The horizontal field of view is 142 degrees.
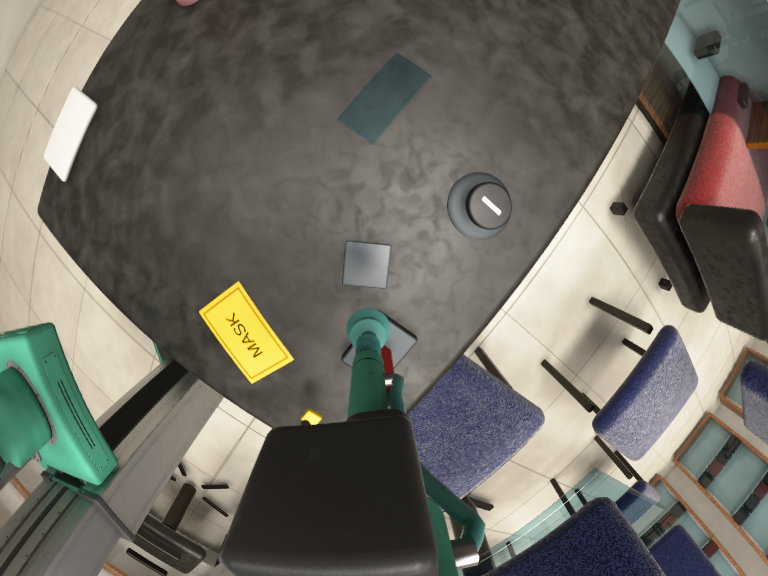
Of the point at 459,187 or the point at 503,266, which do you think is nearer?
the point at 459,187

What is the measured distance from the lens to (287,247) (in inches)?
15.67

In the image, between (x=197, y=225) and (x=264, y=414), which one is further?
(x=264, y=414)

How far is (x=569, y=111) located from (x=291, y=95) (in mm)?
407

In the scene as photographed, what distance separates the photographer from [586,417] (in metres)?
1.440

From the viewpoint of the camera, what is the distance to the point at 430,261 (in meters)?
0.411

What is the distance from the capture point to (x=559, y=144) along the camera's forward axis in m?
0.374

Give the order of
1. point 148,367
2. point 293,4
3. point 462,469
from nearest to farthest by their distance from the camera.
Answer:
1. point 293,4
2. point 462,469
3. point 148,367

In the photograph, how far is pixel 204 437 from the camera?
4.478ft

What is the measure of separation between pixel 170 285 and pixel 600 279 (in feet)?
5.245

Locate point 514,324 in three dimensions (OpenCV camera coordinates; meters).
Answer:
(0.568, 0.159, 1.264)

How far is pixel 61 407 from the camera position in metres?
0.280

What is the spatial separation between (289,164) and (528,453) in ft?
6.011

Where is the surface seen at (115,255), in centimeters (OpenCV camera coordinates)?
(-45.3, -5.5, 38.4)

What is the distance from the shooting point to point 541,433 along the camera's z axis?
144.0 cm

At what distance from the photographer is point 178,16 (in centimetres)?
29.0

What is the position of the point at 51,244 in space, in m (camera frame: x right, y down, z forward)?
(-1.960, -0.256, 1.055)

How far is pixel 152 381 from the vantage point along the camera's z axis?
712 millimetres

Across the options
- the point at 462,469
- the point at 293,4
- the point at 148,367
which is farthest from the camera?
the point at 148,367

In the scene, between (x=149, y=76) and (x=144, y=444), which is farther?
(x=144, y=444)

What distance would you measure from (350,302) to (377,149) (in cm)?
20.7

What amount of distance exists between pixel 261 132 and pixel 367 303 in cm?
27.7

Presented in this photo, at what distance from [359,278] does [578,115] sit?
0.422 meters
